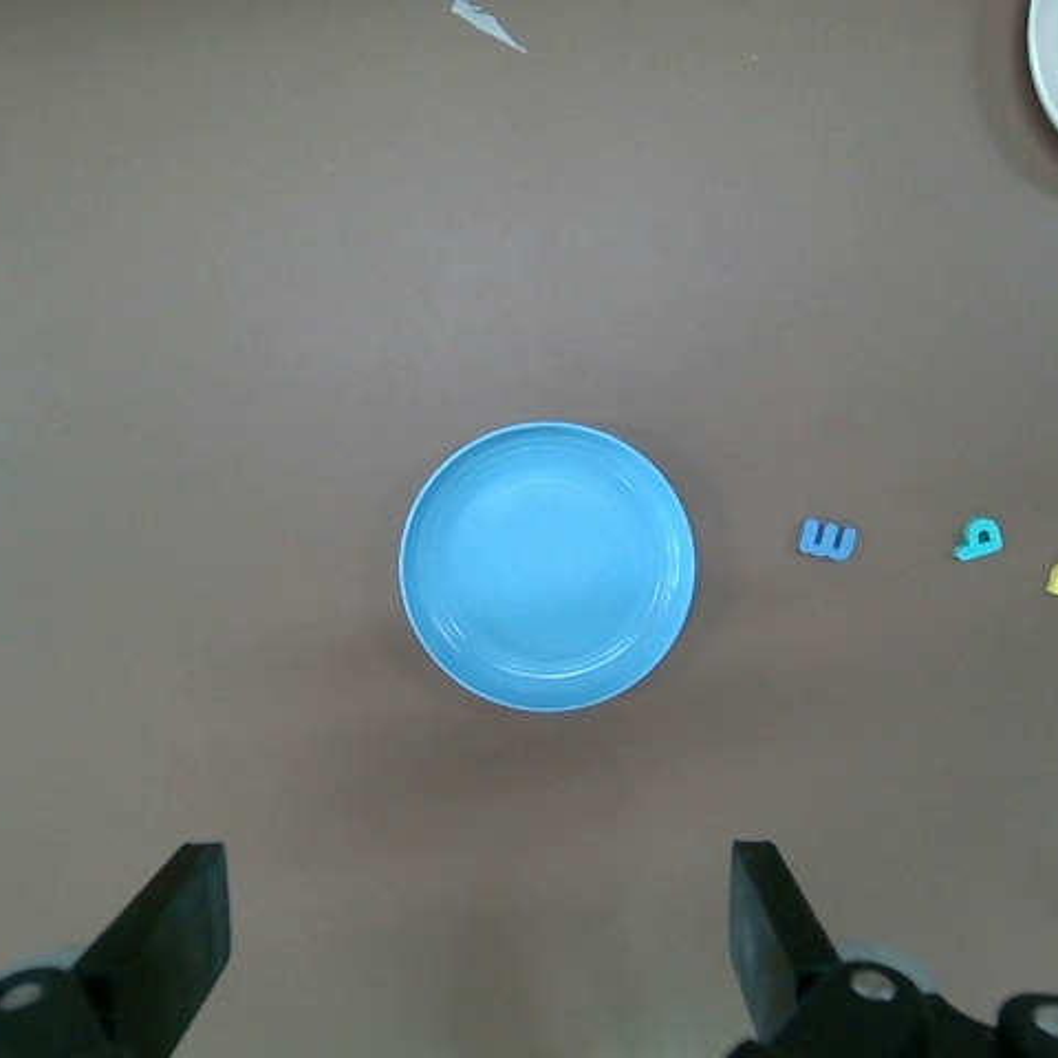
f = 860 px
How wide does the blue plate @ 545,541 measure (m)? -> ~0.194m
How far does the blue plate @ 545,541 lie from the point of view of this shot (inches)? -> ~23.0in
